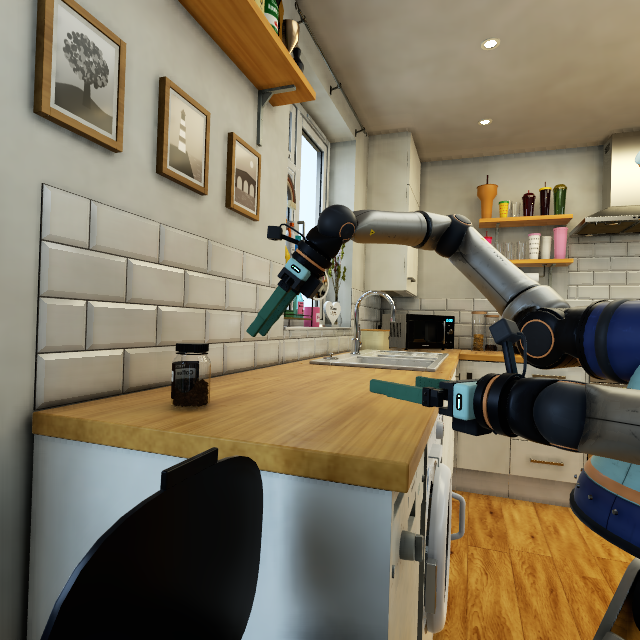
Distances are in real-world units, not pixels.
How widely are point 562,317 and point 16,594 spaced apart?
1.009 m

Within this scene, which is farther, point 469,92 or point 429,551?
point 469,92

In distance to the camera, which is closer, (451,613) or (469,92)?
(451,613)

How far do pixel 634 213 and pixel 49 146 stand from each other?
119.86 inches

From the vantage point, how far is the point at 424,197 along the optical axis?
3.444 meters

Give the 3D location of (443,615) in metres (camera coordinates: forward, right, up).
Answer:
(1.094, 0.317, -0.758)

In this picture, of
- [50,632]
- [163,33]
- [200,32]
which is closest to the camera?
[50,632]

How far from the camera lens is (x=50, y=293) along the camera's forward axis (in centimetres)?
76.7

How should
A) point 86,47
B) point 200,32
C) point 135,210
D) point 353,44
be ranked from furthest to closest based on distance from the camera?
point 353,44, point 200,32, point 135,210, point 86,47

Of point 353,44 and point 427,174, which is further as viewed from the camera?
point 427,174

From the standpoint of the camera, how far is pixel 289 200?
2.080 m

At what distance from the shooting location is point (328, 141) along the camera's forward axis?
2.727 m

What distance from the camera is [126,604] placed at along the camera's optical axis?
0.327 m

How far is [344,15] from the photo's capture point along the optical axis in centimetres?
184.0

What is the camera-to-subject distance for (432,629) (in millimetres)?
1105

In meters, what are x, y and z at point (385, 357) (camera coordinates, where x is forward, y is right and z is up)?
(2.042, 0.314, -0.180)

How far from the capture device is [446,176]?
3.390m

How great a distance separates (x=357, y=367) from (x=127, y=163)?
107.3cm

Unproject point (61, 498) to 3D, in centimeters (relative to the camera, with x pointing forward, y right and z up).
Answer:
(71.5, -43.3, -29.9)

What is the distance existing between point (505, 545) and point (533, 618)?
0.547 metres

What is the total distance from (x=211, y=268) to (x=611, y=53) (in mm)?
2196

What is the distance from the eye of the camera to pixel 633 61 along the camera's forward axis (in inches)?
82.37

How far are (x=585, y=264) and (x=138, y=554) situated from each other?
3446 millimetres
